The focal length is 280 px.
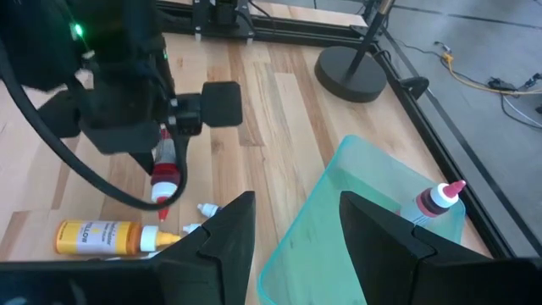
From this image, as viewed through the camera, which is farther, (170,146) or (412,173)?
(412,173)

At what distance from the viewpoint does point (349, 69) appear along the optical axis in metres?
0.566

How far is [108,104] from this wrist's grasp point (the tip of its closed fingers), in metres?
0.170

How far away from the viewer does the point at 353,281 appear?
13.45 inches

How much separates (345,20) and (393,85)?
0.245 metres

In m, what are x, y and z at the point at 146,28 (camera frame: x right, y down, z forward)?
(-0.097, -0.097, 0.212)

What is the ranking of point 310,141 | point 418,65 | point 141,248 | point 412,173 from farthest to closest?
point 418,65, point 310,141, point 412,173, point 141,248

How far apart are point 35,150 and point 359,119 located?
0.508 m

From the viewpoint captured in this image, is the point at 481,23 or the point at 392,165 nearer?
the point at 392,165

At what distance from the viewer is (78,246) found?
0.896 feet

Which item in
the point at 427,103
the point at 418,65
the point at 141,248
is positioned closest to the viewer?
the point at 141,248

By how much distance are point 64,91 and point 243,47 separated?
38.0 centimetres

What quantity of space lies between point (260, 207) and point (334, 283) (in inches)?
5.22

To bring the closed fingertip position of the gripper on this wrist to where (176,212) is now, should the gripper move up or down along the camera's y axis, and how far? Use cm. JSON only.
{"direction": "down", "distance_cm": 5.5}

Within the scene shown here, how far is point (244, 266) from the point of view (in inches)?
3.31

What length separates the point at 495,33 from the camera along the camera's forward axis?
10.481 feet

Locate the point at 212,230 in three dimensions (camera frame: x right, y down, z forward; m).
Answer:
(-0.016, 0.020, 0.073)

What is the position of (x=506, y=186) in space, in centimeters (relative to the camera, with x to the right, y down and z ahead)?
(152.6, 21.4, 176.3)

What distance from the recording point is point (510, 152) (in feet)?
6.509

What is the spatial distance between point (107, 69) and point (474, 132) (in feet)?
8.064

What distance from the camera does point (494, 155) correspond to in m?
1.929

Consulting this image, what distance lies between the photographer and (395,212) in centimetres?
41.1

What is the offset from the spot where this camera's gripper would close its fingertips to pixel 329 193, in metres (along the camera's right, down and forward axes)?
(0.075, 0.041, 0.301)

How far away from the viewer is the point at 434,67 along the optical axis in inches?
97.22

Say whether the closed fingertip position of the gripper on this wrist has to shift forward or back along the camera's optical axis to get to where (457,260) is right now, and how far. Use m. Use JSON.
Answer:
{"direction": "back", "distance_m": 0.053}

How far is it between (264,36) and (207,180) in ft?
1.231

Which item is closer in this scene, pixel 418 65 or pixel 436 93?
pixel 436 93
